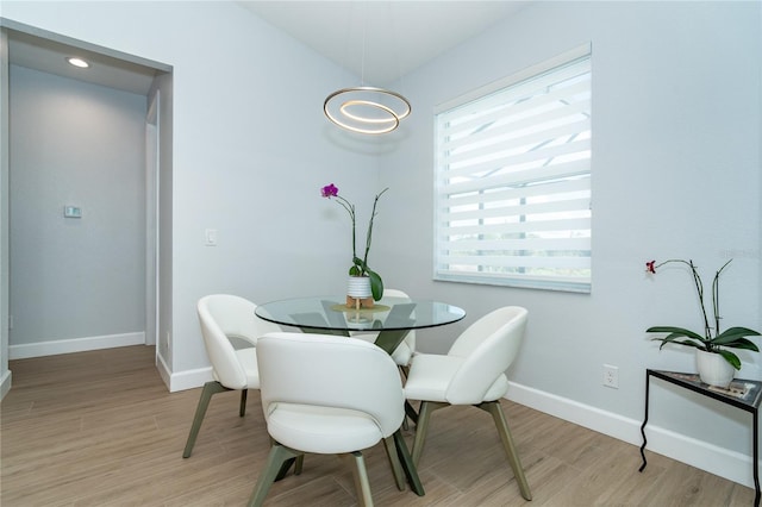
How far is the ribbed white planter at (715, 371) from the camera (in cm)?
160.0
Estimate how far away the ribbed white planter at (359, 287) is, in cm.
194.5
